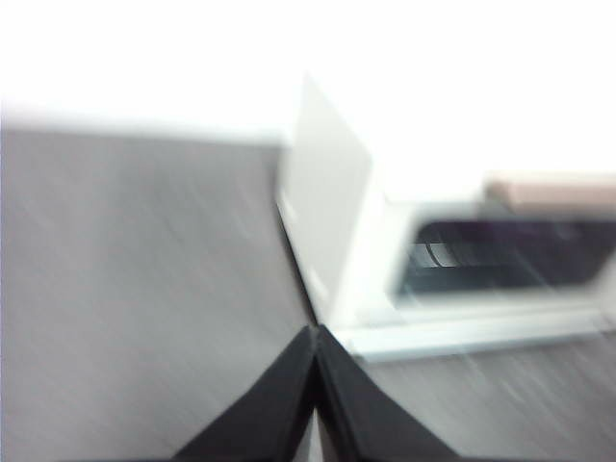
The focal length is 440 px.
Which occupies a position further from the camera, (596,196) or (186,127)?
(186,127)

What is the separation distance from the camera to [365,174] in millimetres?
292

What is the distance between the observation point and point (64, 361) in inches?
13.46

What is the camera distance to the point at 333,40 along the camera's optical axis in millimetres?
662

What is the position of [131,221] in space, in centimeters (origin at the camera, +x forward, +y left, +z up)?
(50.2, 21.0, 1.1)

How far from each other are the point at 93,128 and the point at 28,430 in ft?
1.624

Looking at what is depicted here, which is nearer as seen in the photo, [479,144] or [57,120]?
[479,144]

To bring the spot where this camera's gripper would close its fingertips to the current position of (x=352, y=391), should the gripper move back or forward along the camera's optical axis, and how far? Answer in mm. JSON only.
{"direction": "back", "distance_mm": 40}

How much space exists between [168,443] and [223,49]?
0.532 metres

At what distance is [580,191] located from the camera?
11.76 inches

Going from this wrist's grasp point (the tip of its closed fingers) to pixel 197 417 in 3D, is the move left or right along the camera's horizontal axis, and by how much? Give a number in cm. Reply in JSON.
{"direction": "left", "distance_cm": 8.8}

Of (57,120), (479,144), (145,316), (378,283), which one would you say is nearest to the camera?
(479,144)

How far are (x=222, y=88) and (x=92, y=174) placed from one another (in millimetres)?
233

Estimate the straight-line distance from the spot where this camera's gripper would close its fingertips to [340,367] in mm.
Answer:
30

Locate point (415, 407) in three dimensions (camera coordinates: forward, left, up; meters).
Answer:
(0.365, -0.083, -0.146)

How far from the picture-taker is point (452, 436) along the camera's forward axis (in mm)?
348

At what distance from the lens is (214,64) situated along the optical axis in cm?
65.0

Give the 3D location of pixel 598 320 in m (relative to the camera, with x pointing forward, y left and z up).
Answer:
(0.449, -0.289, -0.091)

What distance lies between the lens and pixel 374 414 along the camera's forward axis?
0.075m

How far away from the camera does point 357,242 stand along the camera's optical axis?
31.6 centimetres

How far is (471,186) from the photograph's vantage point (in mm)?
297

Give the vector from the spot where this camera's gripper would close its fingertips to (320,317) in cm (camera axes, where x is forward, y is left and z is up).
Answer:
(26.8, -0.4, -4.7)

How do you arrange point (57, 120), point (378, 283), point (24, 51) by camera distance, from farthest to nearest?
point (57, 120) > point (24, 51) > point (378, 283)

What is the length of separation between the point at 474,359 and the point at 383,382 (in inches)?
4.03

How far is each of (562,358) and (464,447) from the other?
0.170m

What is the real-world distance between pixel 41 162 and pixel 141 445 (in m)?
0.429
